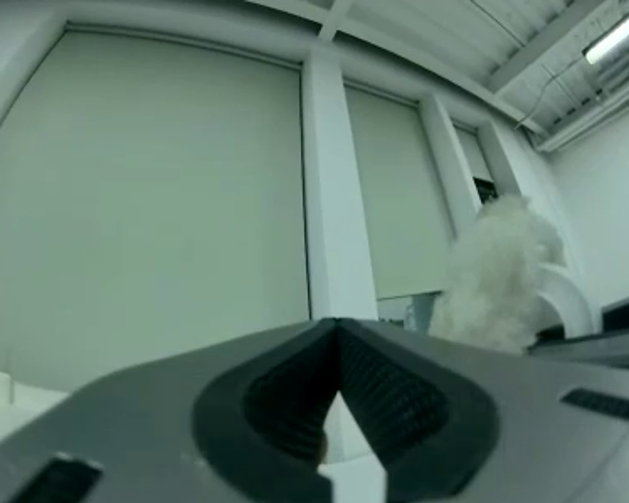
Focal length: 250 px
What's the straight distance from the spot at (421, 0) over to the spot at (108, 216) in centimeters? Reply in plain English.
Measured in 3D, the distance from the spot at (421, 0) to the spot at (108, 216) is 210.3 cm.

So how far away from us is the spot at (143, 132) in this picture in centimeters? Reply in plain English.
The range from the camera to the spot at (143, 132) is 93.5 cm.

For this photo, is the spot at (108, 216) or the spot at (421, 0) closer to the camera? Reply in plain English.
Out of the spot at (108, 216) and the spot at (421, 0), closest to the camera is the spot at (108, 216).

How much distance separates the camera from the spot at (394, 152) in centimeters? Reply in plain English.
The spot at (394, 152) lies at roughly 146.8 cm from the camera.

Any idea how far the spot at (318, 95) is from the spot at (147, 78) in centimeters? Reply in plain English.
A string stretched from the spot at (318, 95) to the spot at (147, 78) would measure 90.0 cm.

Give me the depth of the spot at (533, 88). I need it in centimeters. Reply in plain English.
Seen from the camera, the spot at (533, 88) lies at a depth of 163.6 cm.

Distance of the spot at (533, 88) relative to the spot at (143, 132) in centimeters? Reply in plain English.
In the real scene, the spot at (143, 132) and the spot at (533, 88) are separated by 321.5 cm, point to point.

